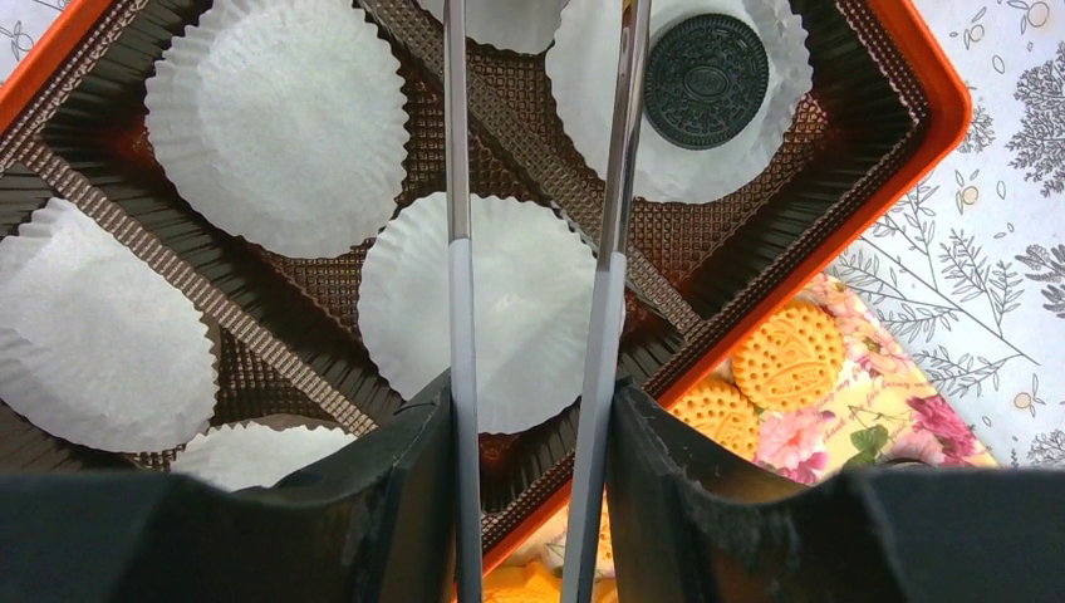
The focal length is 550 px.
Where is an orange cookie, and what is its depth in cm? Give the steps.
Pixel: (789, 357)
Endpoints: (750, 398), (834, 323)
Span in pixels = √((834 − 750)² + (398 − 323)²) = 113 px
Physical span ≈ 4.7 cm
Depth = focal length × physical span ÷ span in pixels = 550 × 4.7 ÷ 113 = 22.9 cm
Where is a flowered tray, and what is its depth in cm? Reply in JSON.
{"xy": [882, 420], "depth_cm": 25.0}
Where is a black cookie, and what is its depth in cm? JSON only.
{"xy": [707, 63], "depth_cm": 19.8}
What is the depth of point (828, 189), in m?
0.188
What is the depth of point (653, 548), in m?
0.072
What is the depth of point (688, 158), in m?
0.209
